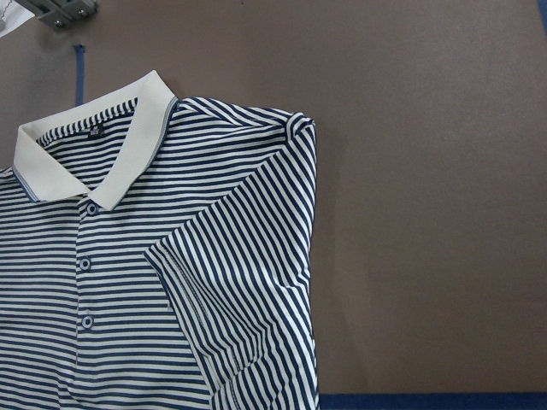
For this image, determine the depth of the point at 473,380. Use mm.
234 mm
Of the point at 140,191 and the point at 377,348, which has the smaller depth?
the point at 377,348
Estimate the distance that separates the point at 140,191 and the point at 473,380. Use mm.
285 mm
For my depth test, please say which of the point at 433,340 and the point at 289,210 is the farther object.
the point at 289,210
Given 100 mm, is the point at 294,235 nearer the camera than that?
no
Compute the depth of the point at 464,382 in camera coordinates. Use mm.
235 mm
